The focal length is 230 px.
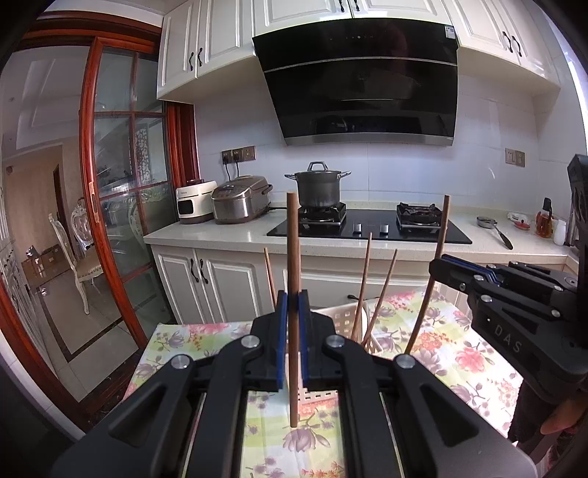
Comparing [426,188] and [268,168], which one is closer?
[426,188]

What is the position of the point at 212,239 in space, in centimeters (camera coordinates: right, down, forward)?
(-33.9, -1.0, 91.8)

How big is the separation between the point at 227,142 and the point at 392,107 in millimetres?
1037

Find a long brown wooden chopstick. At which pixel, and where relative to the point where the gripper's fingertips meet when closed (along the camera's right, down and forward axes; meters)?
[293,257], offset (0.000, -0.027, -0.014)

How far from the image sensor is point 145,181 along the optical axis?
122.8 cm

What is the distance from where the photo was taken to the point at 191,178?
4.897ft

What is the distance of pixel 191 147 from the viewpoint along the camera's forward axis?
1419mm

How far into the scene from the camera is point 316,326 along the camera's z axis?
0.094 m

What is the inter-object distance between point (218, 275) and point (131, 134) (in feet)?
3.489

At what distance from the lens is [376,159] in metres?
1.119

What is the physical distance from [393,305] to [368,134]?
32.90 inches

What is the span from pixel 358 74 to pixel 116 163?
137.5cm

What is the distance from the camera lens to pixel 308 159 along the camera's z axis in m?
1.242

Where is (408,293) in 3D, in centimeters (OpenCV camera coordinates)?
(33.8, 15.0, 59.0)

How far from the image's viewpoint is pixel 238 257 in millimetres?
916

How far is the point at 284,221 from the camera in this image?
1.028m

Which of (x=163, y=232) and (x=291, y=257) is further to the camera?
(x=163, y=232)

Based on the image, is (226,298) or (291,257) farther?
(226,298)

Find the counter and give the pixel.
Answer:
[474, 353]
